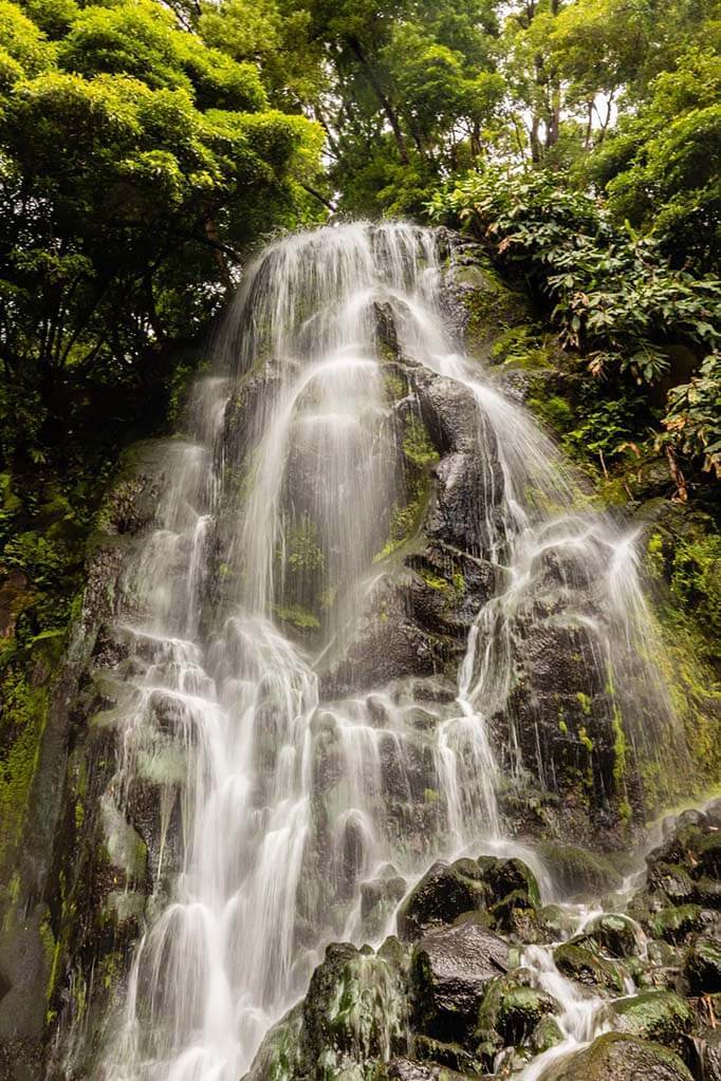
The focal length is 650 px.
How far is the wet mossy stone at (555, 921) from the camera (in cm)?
475.4
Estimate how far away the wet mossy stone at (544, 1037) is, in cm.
364.9
